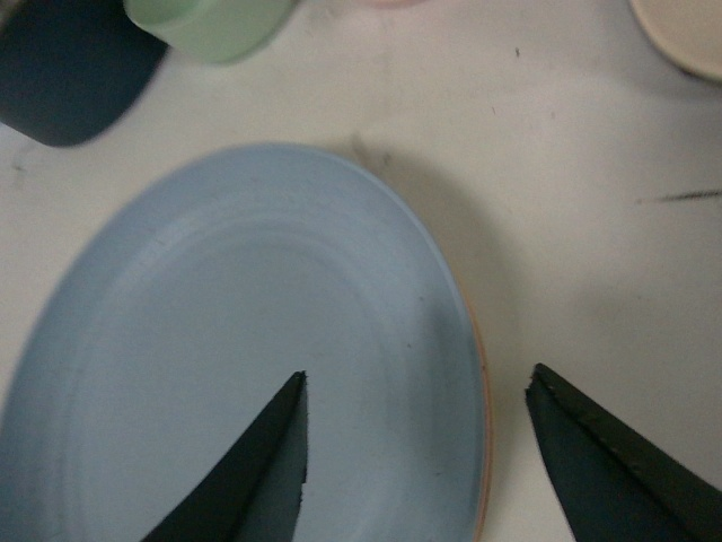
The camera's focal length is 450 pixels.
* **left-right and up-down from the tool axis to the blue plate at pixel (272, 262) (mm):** 51 to the left and 32 down
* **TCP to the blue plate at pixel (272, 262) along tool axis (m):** 0.113
